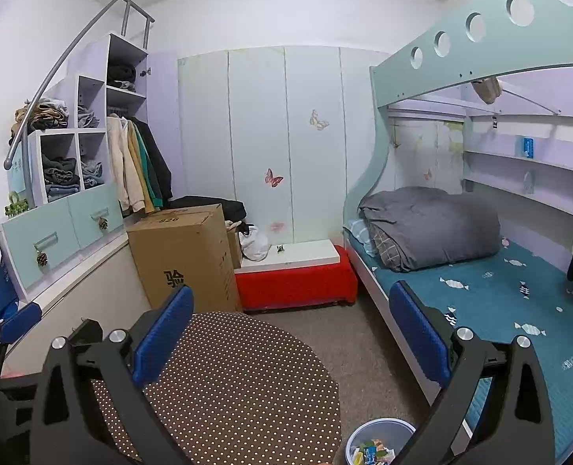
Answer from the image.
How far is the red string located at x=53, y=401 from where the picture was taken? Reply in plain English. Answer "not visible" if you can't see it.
not visible
Find the distance between the point at x=410, y=29 and the camera. Reply in plain English.
The camera is 1.26 m from the point at x=410, y=29.
is there a folded grey duvet here
yes
What's the distance from my viewpoint to the round dotted table located at x=227, y=386? Reply in plain English. Answer "not visible" if you can't see it.
The depth is 0.39 m.
Please estimate how far the point at x=233, y=205 lies from the point at x=474, y=195. Reply in plain English.
That's roughly 1.65 m.
